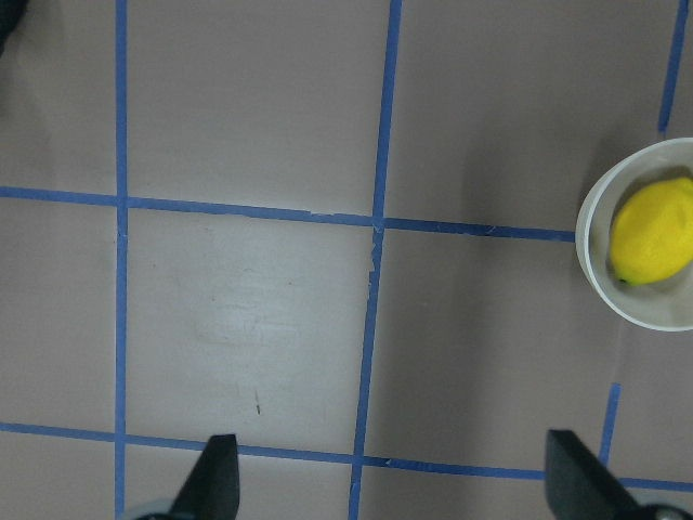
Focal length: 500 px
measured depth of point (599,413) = 491mm
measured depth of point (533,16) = 433mm
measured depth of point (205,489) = 116mm
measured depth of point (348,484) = 510mm
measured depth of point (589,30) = 434mm
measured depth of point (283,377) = 493mm
